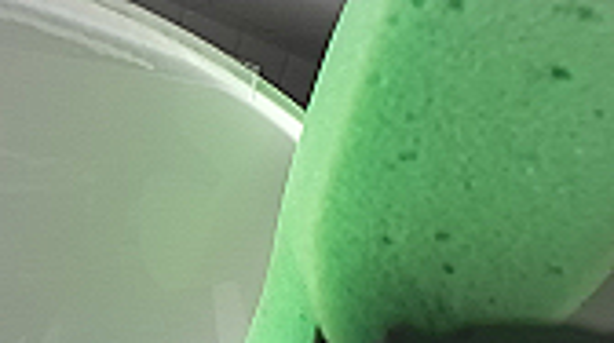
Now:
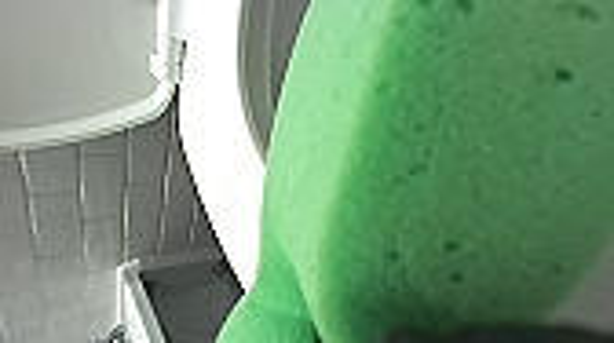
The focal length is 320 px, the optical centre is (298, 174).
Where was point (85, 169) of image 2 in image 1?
out of view
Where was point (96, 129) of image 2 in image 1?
out of view
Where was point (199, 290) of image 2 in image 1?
out of view
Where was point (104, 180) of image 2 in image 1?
out of view
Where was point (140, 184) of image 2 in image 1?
out of view
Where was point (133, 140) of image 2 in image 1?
out of view
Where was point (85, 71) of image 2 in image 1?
out of view
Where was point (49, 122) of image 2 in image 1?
out of view
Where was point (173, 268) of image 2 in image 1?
out of view
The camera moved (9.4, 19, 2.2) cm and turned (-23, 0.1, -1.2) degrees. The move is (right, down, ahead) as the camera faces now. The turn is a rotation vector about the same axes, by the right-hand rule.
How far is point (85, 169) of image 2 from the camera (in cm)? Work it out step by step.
In image 1: out of view, so can't triangulate
Depth ≈ 64.0 cm
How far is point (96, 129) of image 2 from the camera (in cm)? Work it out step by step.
In image 1: out of view, so can't triangulate
Depth ≈ 29.7 cm
